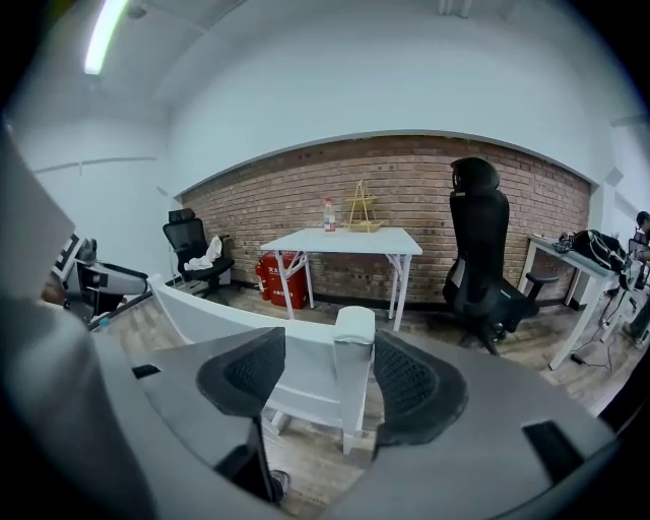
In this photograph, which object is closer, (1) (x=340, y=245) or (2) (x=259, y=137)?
(1) (x=340, y=245)

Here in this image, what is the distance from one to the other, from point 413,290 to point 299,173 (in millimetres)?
1399

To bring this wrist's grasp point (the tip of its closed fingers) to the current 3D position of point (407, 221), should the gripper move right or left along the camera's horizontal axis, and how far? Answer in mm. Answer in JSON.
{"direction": "right", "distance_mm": 614}

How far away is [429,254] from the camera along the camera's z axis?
1071 millimetres

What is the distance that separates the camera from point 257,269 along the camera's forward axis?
58.40 inches

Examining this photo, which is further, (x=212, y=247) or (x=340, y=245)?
(x=212, y=247)

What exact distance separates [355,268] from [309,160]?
985 millimetres

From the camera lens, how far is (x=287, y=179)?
1.248 m

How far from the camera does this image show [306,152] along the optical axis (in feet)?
3.696

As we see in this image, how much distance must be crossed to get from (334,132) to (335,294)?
4.404ft

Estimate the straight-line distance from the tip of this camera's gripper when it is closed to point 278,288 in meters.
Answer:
1.401

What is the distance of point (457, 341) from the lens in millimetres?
845

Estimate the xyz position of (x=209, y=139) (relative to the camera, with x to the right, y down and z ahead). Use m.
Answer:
(-1.290, -1.292, 1.218)

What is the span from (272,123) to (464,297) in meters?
1.792

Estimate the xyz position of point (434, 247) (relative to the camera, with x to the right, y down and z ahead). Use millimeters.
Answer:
(828, -67, 1040)

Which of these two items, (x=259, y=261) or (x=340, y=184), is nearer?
(x=340, y=184)

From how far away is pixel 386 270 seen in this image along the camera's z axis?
122.7 cm

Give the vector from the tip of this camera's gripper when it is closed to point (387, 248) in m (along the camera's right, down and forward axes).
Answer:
(0.260, -0.085, 0.503)

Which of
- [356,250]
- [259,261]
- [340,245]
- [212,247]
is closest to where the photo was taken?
[356,250]

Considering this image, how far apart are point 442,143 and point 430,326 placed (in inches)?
54.76

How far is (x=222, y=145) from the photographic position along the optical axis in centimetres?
119.6

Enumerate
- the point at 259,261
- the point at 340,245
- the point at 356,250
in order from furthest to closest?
the point at 259,261 → the point at 340,245 → the point at 356,250

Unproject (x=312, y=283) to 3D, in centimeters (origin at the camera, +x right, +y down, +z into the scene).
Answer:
(-13.7, 27.6, 150.5)

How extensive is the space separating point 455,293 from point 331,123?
1.341 m

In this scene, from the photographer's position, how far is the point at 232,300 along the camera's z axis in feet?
5.164

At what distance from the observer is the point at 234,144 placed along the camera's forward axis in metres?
1.155

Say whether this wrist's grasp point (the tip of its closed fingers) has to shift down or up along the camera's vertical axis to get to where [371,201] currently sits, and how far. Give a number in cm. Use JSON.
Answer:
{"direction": "up", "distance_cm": 40.3}
